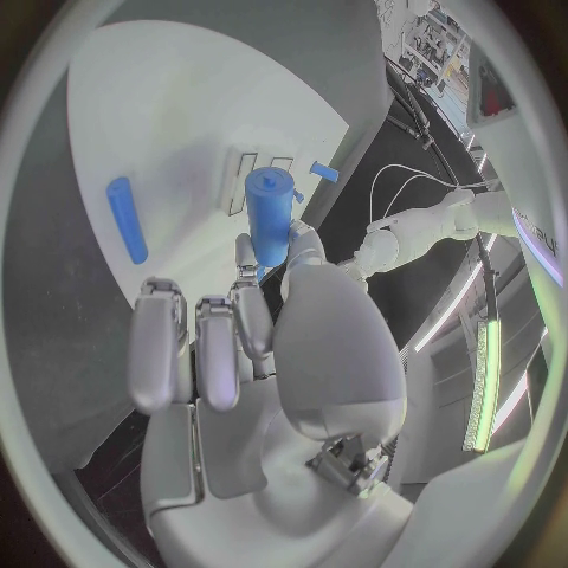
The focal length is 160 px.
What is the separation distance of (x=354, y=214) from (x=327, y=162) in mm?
411

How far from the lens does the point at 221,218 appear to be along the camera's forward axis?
0.163 metres

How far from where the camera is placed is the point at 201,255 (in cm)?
17.6

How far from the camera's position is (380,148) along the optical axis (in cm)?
47.3

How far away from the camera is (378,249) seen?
1.107 ft

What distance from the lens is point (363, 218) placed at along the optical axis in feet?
1.997

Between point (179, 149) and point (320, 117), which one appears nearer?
point (179, 149)

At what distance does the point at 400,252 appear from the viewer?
32.9 cm

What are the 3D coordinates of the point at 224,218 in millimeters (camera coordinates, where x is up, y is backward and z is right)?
(58, -166, -59)

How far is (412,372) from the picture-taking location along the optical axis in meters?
1.775

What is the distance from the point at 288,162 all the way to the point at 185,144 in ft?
0.455

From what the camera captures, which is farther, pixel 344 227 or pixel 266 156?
pixel 344 227

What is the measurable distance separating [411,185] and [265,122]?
665mm

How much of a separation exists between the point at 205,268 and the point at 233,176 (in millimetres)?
106

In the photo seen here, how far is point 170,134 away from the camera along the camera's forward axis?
0.068 m

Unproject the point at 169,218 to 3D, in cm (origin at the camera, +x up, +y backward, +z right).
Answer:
(4.2, -10.8, -8.6)

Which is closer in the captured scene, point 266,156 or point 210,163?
point 210,163
